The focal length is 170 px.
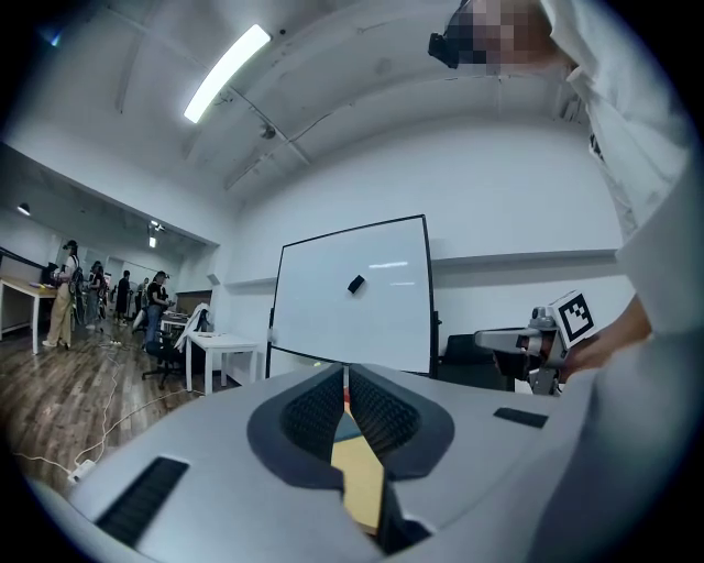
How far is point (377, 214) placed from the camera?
1.31 m

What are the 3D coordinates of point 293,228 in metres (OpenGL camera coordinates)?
(-0.663, 0.616, -1.802)

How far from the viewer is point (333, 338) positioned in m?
1.03

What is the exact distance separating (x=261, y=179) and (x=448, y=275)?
3036 millimetres

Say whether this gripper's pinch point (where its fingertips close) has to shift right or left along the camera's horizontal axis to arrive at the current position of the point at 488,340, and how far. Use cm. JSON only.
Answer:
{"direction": "right", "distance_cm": 20.1}

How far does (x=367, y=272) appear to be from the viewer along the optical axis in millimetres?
1030

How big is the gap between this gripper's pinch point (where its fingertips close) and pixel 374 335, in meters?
0.85

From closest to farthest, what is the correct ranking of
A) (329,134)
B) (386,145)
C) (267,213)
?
(386,145) < (329,134) < (267,213)

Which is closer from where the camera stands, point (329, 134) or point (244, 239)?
point (329, 134)

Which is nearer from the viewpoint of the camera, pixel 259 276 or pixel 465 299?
pixel 465 299

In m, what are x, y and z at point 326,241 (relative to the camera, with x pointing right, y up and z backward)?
(-0.192, 0.313, -1.256)

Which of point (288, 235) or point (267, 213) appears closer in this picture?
point (288, 235)

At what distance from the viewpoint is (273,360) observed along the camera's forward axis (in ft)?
5.45

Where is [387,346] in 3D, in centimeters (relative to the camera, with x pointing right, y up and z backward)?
(20.1, -35.8, -86.6)

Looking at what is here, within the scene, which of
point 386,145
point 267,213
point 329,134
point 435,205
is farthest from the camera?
point 267,213

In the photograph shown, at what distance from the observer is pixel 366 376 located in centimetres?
9.0

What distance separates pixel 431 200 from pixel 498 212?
49.2cm

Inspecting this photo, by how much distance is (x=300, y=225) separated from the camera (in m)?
1.74

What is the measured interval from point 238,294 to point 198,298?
7.202 ft

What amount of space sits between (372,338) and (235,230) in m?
3.16

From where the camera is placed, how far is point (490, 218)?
2.934 ft

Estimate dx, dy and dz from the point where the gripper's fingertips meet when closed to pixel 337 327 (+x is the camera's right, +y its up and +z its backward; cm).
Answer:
(-9.7, -23.7, -93.0)

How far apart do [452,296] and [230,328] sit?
2933mm

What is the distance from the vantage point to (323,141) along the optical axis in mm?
1747

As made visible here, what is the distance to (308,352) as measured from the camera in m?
1.09

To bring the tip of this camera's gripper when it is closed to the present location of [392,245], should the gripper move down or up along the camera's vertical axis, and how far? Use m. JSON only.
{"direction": "up", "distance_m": 0.276}

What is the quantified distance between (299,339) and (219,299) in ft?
7.19
